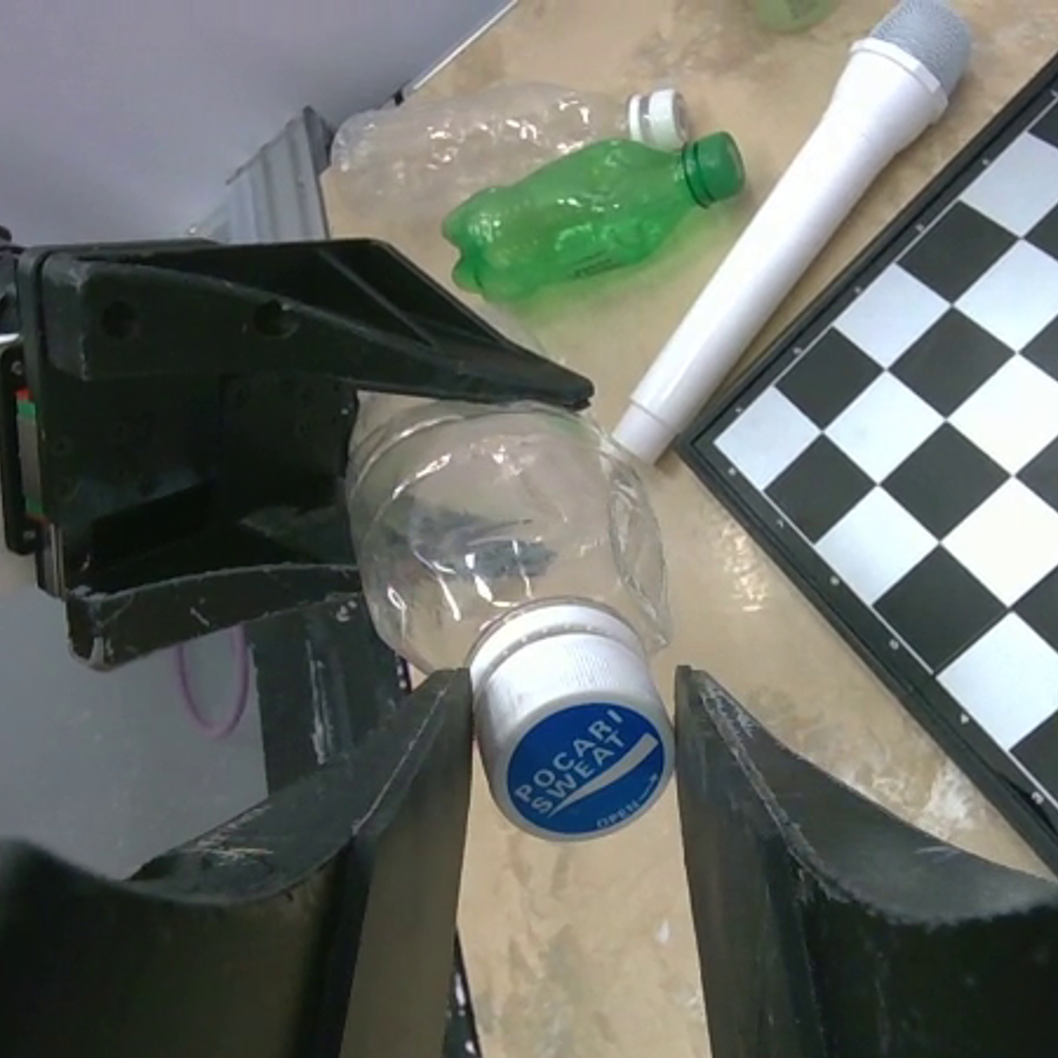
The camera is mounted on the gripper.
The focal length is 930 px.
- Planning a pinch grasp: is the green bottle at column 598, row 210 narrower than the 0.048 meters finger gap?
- Nope.
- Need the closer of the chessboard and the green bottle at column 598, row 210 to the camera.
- The chessboard.
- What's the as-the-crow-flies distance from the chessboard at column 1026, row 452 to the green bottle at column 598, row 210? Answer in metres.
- ~0.244 meters.
